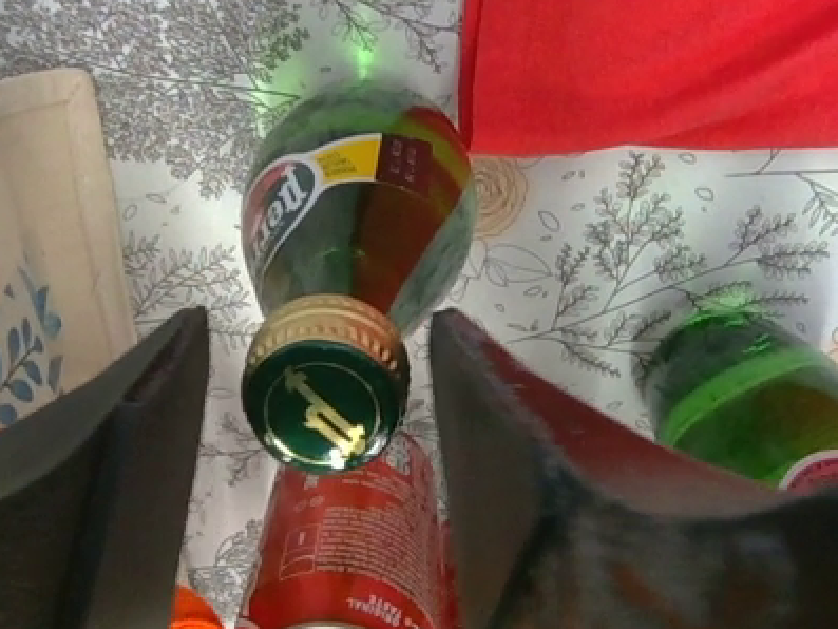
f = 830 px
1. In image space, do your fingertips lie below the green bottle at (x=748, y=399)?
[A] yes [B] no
B
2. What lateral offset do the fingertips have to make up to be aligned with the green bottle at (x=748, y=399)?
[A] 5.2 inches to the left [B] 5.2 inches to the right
B
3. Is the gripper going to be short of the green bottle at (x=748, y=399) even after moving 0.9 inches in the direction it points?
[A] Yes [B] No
A
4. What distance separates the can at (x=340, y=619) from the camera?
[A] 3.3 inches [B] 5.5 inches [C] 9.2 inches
C
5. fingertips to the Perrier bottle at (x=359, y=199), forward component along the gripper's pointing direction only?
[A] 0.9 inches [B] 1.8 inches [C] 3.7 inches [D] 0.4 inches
B
